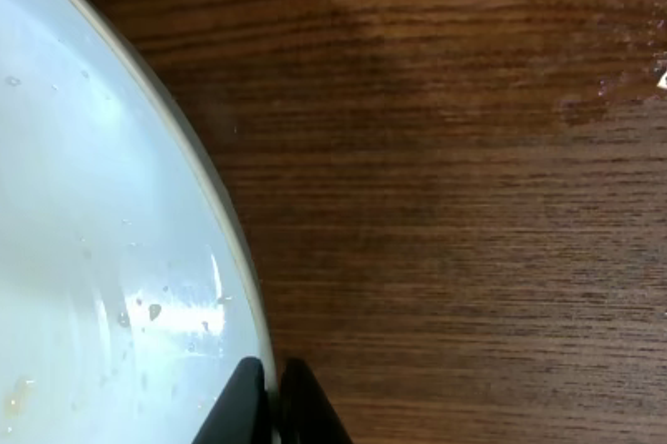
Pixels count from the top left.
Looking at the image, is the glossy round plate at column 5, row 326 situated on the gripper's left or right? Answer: Left for the glossy round plate at column 5, row 326.
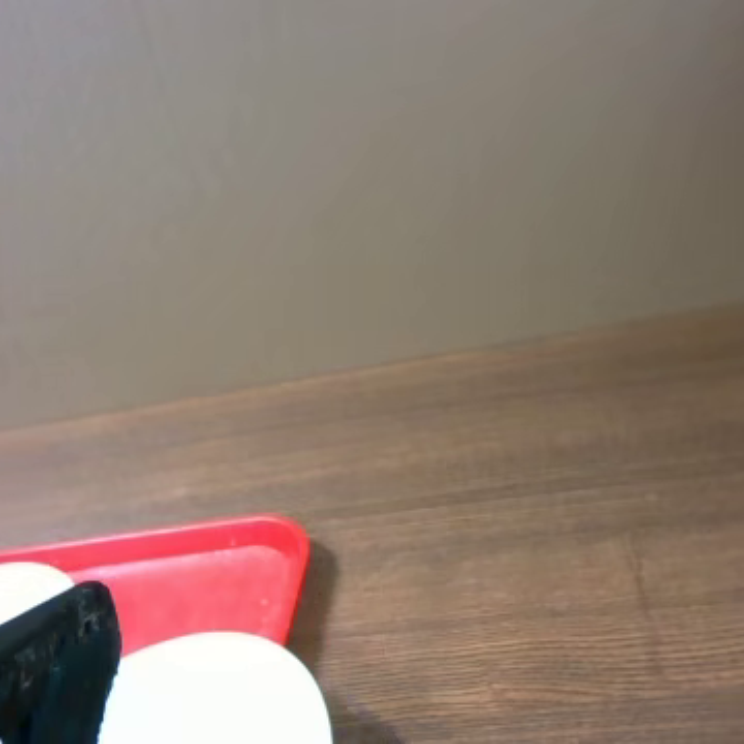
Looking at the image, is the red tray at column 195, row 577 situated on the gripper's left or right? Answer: Left for the red tray at column 195, row 577.
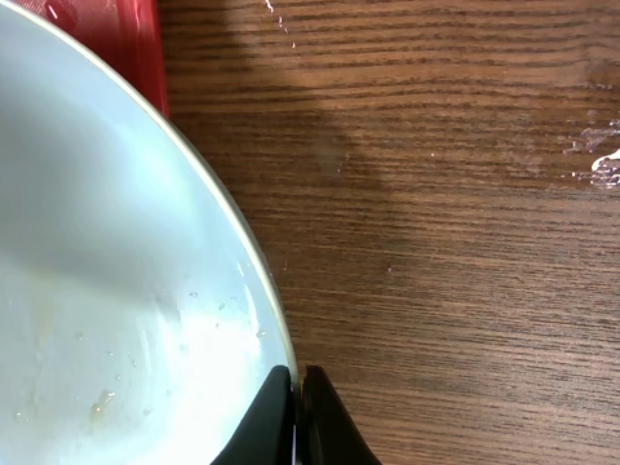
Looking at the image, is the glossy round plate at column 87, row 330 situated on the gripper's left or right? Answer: Left for the glossy round plate at column 87, row 330.
